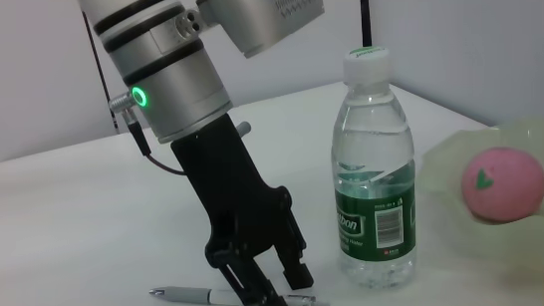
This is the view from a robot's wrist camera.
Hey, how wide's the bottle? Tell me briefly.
About 5.8 cm.

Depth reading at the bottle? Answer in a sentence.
The bottle sits about 41.8 cm away.

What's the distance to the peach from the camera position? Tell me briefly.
Around 50.3 cm.

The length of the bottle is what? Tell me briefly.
About 17.7 cm.

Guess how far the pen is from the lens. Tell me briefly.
About 48.7 cm from the camera.

